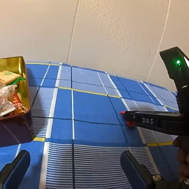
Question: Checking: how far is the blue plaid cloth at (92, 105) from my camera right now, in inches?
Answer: 11.1 in.

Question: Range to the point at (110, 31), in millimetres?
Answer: 450 mm.

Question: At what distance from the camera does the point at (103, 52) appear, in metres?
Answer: 0.495 m.

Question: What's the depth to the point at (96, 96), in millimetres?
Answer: 320 mm.

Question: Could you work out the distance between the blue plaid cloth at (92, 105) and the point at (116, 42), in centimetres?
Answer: 33.1 cm.

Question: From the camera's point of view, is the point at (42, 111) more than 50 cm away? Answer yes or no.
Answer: No.

